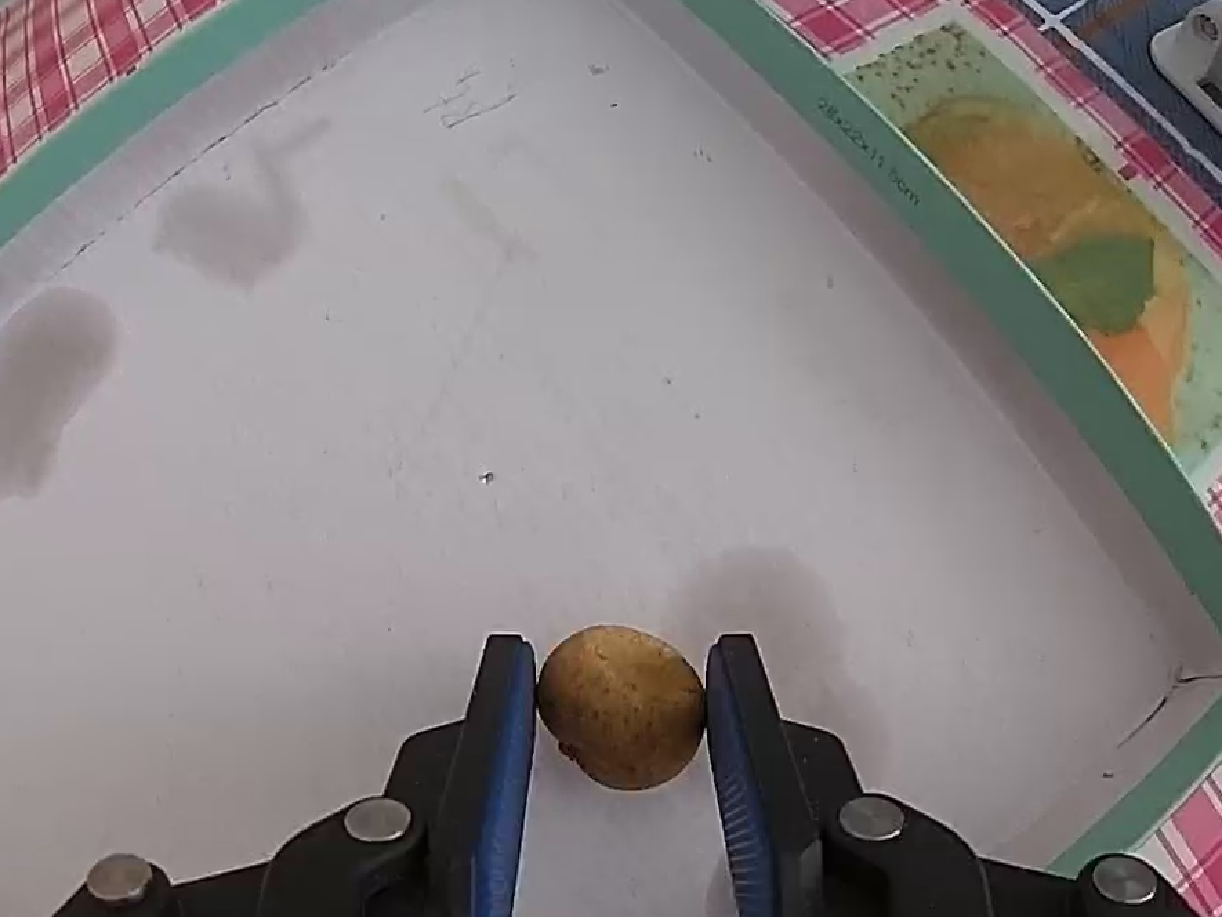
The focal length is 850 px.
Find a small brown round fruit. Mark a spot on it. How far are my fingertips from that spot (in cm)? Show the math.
Where the fingertips would meet: pixel (617, 677), depth ≈ 12.9 cm
Small brown round fruit: pixel (617, 693), depth ≈ 11.5 cm
Ahead = object depth − fingertip depth = 11.5 − 12.9 = -1.4 cm
Right of the fingertips ≈ 0.0 cm
Down from the fingertips ≈ -0.2 cm
Straight-line distance = √(ahead² + right² + down²) = √((-1.4)² + 0.0² + (-0.2)²) = 1.4 cm
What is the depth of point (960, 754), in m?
0.128
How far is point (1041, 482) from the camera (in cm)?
13.8
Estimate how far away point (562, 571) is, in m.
0.144
